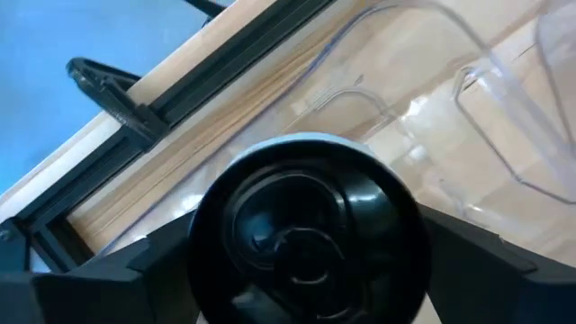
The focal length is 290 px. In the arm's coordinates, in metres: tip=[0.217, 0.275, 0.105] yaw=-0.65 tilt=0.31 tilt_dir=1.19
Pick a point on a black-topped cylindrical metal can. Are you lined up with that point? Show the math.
Black-topped cylindrical metal can: pixel (306, 229)
Where the gripper would land: (316, 215)
Offset right in the picture ~ -0.002 m
Offset up in the picture ~ 0.005 m (measured in the arm's xy plane; from this camera angle, the point appears below the landing spot)
Picture right, in the arm's axes = (cos(yaw), sin(yaw)) = (cos(-0.65), sin(-0.65)) = (0.796, -0.605)
Picture up, in the arm's axes = (-sin(yaw), cos(yaw)) = (0.605, 0.796)
Move = offset right * picture right + offset up * picture up = -0.002 * (0.796, -0.605) + 0.005 * (0.605, 0.796) = (0.001, 0.005) m
Goal = tip + move = (0.217, 0.275) + (0.001, 0.005) = (0.218, 0.280) m
Length of the move = sqrt(0.001**2 + 0.005**2) = 0.005 m
Lined up (within 0.02 m)? 0.005 < 0.02, so yes
